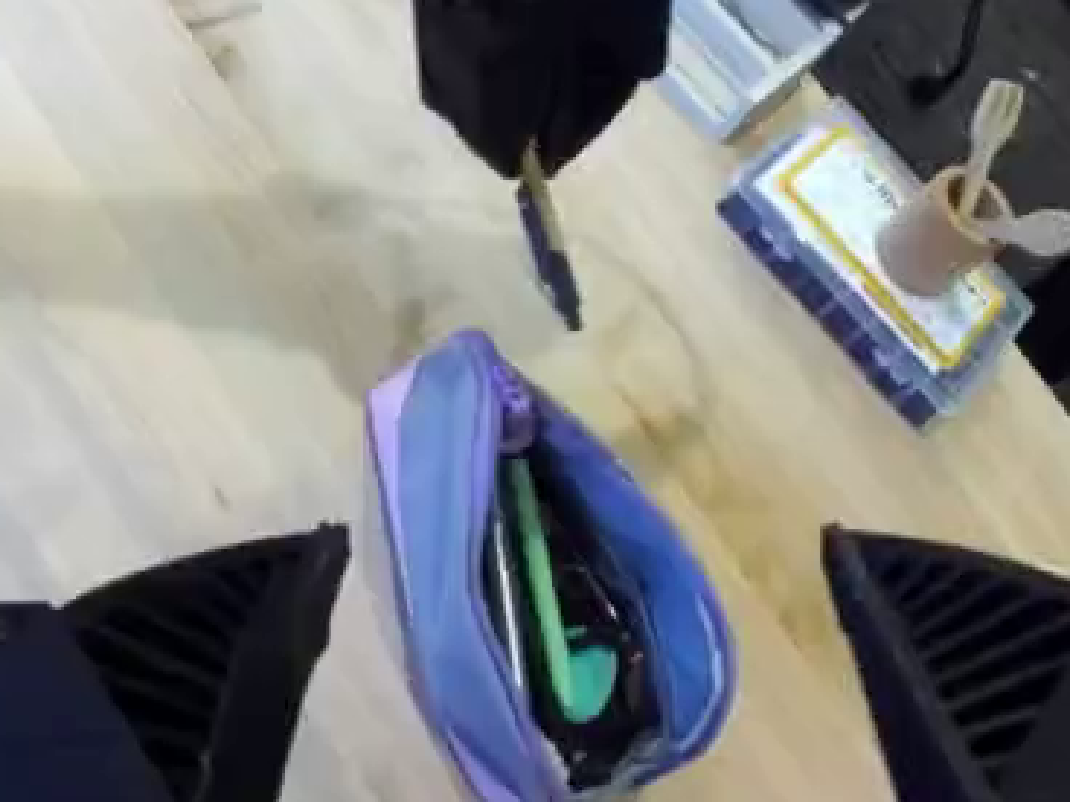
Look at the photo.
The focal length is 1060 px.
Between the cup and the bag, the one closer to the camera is the bag.
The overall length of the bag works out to 0.22 m.
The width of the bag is 0.12 m.
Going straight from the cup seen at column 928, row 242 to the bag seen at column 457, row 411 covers 0.34 m.
